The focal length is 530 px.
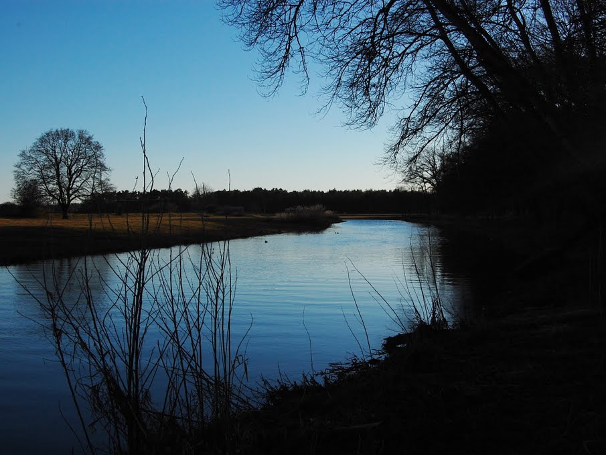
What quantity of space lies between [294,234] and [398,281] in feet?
92.2

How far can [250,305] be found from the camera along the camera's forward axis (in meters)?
10.6

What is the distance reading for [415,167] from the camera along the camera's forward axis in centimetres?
1000

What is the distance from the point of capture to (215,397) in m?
3.30

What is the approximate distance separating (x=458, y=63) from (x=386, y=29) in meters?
1.23

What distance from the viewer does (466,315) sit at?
838 centimetres

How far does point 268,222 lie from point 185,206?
49.0 meters

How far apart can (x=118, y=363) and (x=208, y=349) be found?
109cm

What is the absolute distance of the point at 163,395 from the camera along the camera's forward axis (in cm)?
518

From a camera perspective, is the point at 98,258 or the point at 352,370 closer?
the point at 352,370

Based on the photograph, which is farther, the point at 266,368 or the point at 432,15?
the point at 432,15

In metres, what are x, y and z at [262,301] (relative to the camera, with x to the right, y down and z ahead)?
(-0.85, 1.55, 10.97)

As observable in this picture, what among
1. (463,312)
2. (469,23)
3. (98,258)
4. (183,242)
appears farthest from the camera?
(183,242)

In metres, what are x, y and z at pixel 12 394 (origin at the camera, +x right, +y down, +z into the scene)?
(-2.93, 1.68, 5.34)

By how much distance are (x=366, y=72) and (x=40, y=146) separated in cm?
4064

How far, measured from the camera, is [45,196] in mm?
34197

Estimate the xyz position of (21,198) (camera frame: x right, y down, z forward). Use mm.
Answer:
(-22117, -2258, 41616)

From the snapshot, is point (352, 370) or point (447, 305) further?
point (447, 305)

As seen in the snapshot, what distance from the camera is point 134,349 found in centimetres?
298

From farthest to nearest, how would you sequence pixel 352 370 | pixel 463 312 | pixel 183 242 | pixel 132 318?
pixel 183 242 → pixel 463 312 → pixel 352 370 → pixel 132 318

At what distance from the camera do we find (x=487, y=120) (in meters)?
9.74

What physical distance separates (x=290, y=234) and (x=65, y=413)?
121 feet

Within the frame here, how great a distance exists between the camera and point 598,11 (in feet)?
20.2
